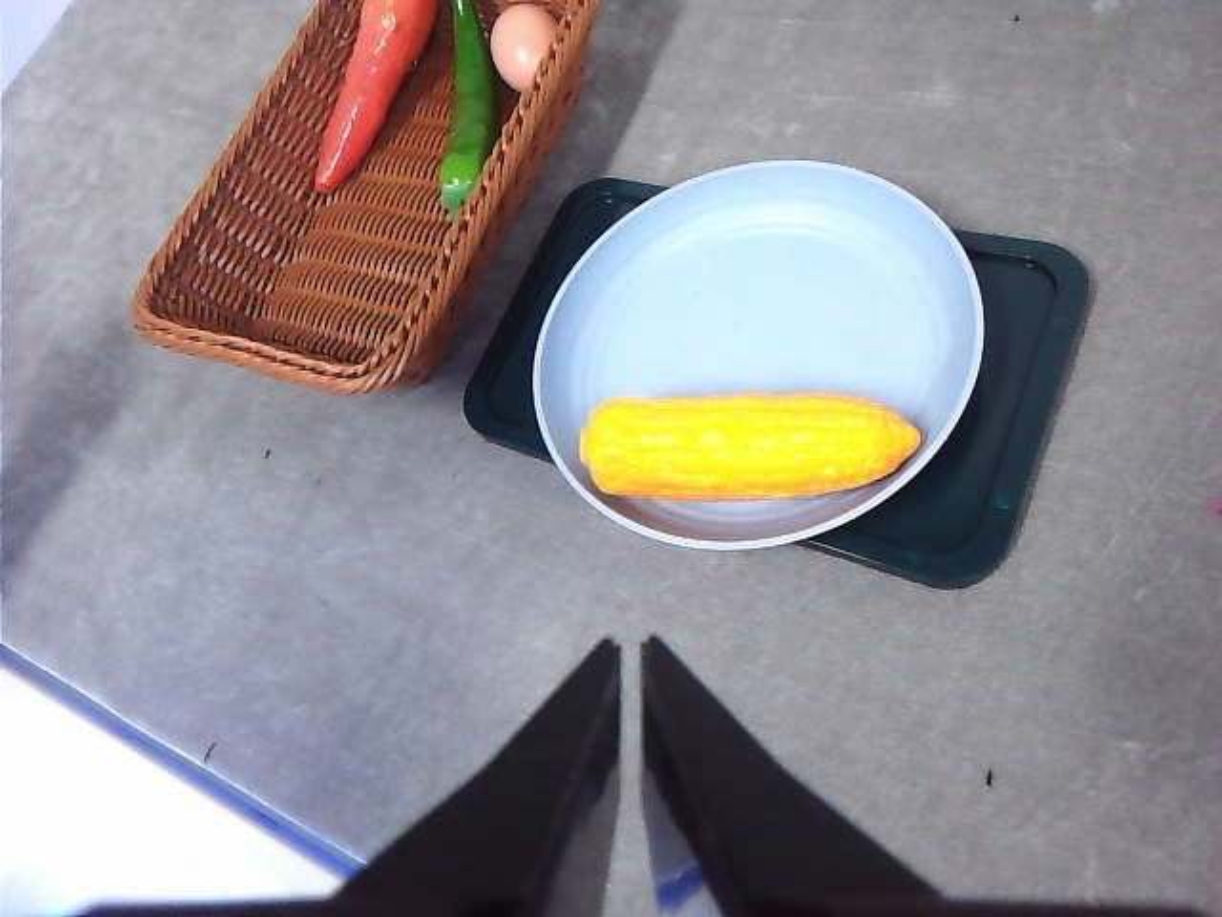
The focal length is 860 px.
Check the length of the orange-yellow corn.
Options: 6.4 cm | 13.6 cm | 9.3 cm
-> 13.6 cm
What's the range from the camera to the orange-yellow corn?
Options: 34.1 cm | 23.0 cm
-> 34.1 cm
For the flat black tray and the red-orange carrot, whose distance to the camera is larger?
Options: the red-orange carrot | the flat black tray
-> the red-orange carrot
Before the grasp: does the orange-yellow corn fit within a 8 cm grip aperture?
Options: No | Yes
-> Yes
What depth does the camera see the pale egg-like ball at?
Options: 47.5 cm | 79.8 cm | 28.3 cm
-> 47.5 cm
